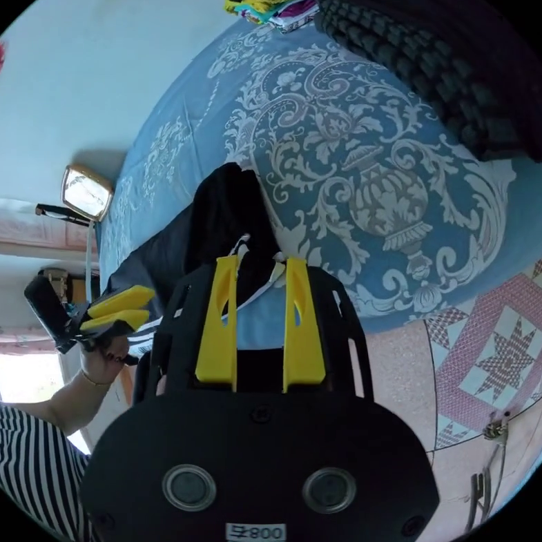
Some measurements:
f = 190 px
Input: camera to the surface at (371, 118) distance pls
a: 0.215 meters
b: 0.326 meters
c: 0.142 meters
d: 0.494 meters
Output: c
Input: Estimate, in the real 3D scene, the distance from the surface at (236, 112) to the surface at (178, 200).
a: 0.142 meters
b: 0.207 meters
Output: b
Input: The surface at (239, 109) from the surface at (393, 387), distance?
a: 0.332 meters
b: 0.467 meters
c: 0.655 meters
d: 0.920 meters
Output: d
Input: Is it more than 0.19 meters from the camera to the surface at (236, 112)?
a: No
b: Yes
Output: b
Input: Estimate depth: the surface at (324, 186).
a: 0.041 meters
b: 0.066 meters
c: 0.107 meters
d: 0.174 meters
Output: d
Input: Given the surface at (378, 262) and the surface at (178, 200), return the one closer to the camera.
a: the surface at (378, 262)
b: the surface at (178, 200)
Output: a
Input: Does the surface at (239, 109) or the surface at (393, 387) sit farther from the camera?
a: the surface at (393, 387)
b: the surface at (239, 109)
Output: a
